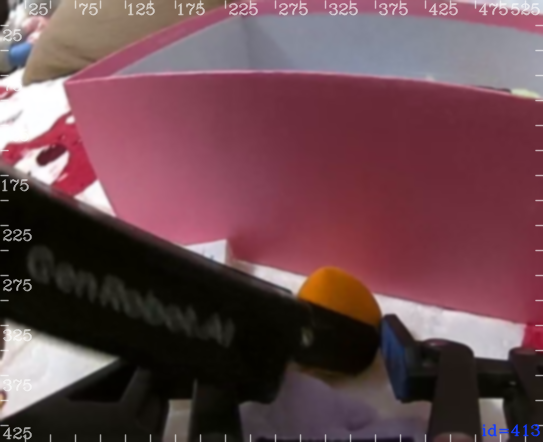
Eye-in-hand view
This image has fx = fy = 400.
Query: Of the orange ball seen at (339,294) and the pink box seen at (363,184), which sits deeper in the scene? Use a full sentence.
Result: Of the orange ball seen at (339,294) and the pink box seen at (363,184), the camera is farther from the pink box.
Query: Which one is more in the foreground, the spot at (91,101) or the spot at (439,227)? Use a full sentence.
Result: Out of the spot at (91,101) and the spot at (439,227), closest to the camera is the spot at (439,227).
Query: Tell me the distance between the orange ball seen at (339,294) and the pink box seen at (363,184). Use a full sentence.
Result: The vector from the orange ball seen at (339,294) to the pink box seen at (363,184) has a length of 47 millimeters.
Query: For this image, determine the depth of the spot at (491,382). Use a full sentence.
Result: The camera sees the spot at (491,382) at a depth of 76 millimeters.
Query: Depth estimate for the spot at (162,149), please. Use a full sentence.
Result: Looking through the camera, the spot at (162,149) is about 194 millimeters away.
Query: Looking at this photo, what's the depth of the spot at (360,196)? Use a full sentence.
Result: The distance between the camera and the spot at (360,196) comes out to 154 millimeters.
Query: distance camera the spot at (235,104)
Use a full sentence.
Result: The range from the camera to the spot at (235,104) is 155 millimeters.
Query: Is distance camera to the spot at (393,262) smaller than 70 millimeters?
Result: No.
